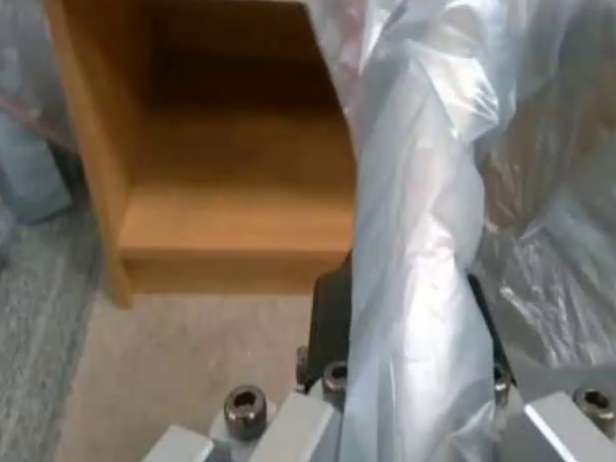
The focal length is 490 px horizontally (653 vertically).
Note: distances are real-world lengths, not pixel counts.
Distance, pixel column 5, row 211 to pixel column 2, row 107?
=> 10.6cm.
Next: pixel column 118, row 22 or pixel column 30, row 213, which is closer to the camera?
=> Pixel column 118, row 22.
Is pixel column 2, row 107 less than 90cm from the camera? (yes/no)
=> Yes.
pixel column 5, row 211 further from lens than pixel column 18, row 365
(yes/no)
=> Yes.
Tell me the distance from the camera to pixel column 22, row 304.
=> 53.1cm.
